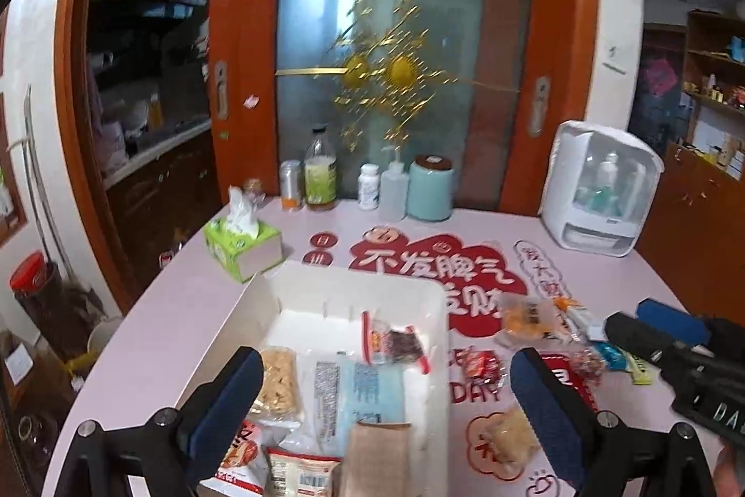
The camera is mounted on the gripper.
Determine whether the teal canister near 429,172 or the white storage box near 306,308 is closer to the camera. the white storage box
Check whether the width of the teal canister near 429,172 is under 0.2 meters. yes
